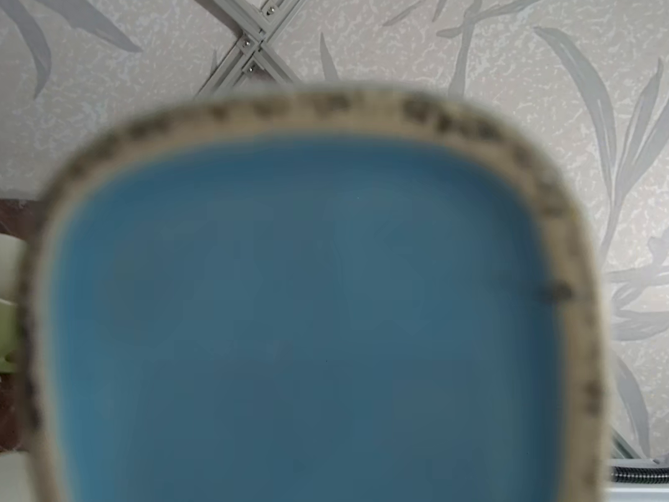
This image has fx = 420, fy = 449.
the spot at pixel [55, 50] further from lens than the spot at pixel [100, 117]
no
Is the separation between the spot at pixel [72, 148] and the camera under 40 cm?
no
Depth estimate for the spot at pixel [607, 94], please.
60.2 cm
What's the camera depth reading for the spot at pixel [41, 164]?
65.6 cm
